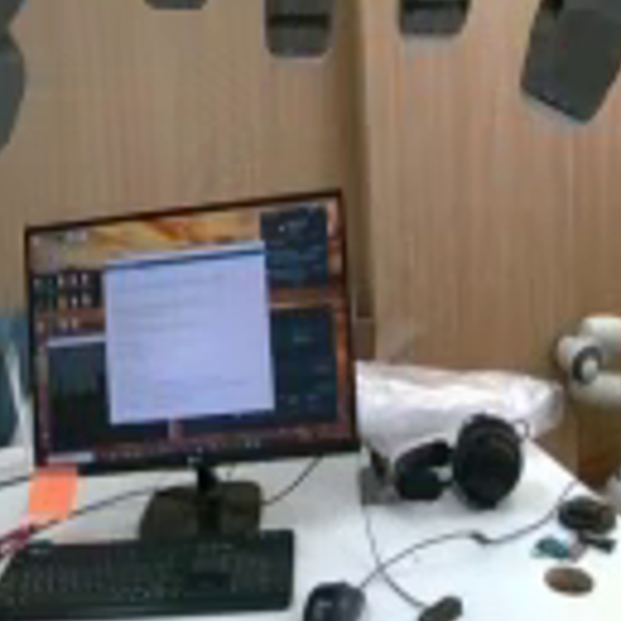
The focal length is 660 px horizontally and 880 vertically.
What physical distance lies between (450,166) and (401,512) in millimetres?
1677

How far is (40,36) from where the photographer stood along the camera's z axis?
246.2 centimetres

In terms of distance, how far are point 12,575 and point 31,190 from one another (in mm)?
1801

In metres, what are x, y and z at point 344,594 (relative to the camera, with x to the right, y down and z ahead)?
(0.041, 0.264, 0.830)

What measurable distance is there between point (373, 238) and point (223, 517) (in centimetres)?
158.5

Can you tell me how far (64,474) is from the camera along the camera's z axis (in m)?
1.076

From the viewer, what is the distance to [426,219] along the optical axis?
257.1 cm

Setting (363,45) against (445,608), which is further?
(363,45)

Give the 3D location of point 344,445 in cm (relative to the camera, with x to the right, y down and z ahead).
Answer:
(5.2, 16.1, 106.7)

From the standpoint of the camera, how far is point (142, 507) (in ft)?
3.784

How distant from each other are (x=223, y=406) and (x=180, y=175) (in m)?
1.651

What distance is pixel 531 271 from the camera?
267.6 cm

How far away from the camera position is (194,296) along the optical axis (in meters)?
1.073

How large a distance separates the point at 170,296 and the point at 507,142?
1891 millimetres

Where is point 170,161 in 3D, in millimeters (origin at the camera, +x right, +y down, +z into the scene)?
(-555, -448, 2581)

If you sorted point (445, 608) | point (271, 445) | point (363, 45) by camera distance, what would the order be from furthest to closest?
point (363, 45) > point (271, 445) > point (445, 608)

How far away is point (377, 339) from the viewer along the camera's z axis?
8.071ft

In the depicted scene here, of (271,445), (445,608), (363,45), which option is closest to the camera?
(445,608)

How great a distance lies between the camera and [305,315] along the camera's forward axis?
1.069 metres

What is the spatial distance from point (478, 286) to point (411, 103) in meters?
0.601

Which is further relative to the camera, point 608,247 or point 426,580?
point 608,247

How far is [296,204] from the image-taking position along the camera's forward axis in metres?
1.071

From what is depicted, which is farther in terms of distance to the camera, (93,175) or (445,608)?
(93,175)
